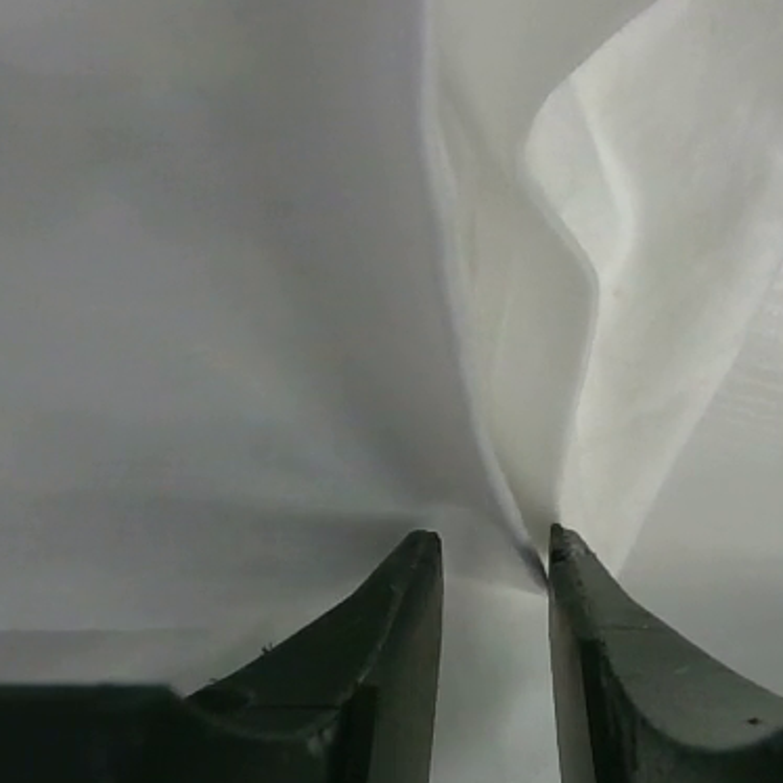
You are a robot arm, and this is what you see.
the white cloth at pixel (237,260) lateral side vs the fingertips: Left
